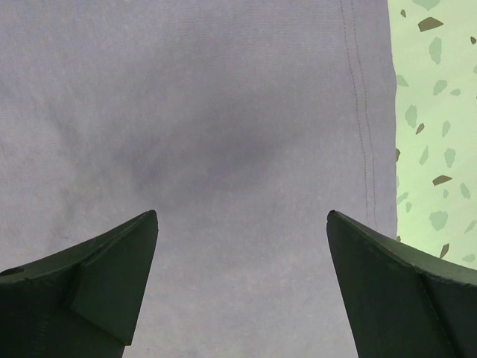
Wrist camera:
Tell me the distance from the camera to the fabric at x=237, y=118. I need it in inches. About 7.3 inches.
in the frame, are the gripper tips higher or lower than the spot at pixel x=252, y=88 Lower.
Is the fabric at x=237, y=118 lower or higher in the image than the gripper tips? Higher.
